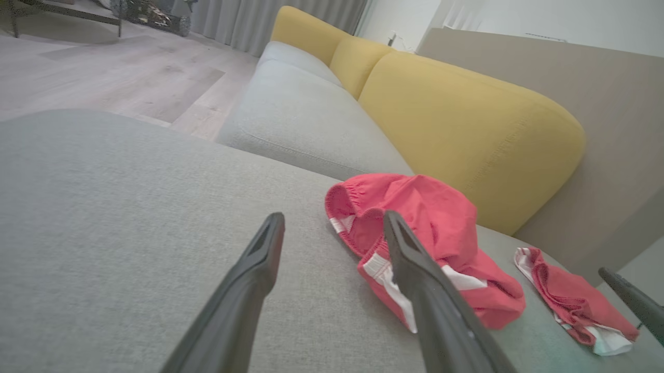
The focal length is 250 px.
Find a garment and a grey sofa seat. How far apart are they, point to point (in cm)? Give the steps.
Garment: pixel (439, 214), depth ≈ 29.7 cm
Grey sofa seat: pixel (298, 122), depth ≈ 64.4 cm
Offset in the image plane ≈ 29.8 cm
Depth offset = 64.4 − 29.7 = 34.7 cm
Total distance = √(offset in the image plane² + depth offset²) = √(29.8² + 34.7²) = 45.7 cm
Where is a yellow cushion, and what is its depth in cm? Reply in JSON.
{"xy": [480, 133], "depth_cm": 65.0}
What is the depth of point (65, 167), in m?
0.234
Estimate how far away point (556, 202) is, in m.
0.722
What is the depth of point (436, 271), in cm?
7.5
